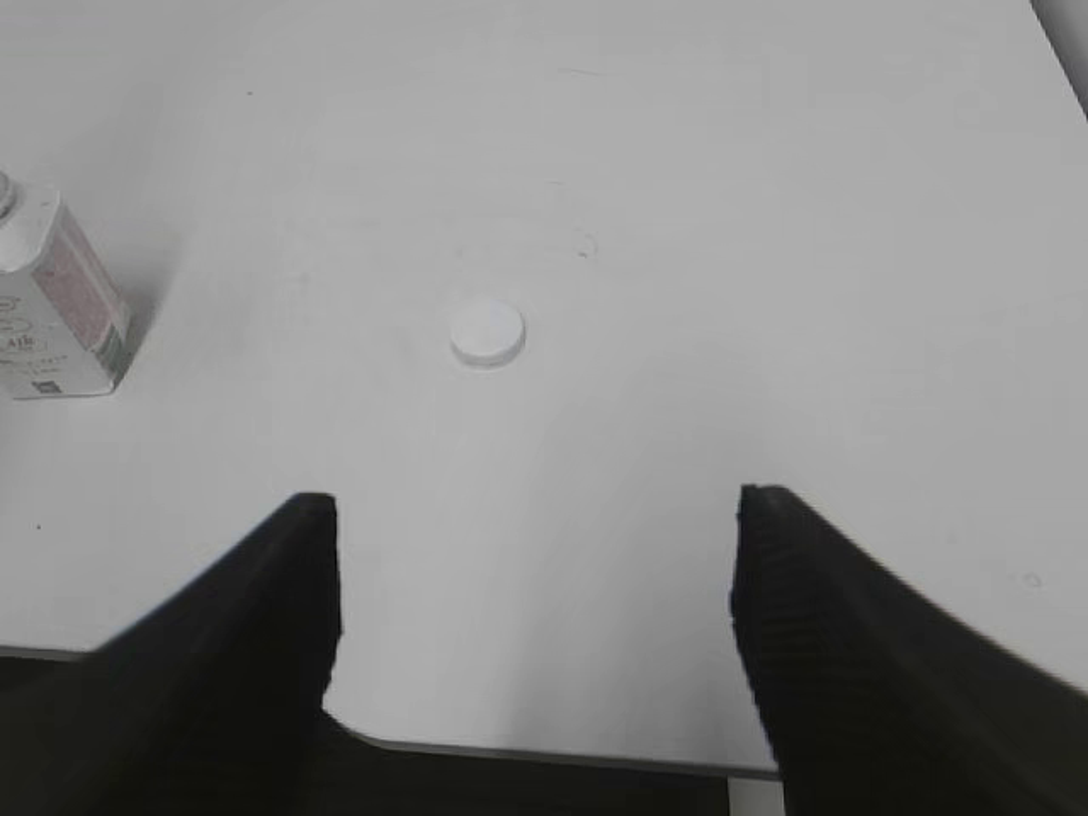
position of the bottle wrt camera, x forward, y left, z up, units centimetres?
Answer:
(36.2, 21.3, 3.3)
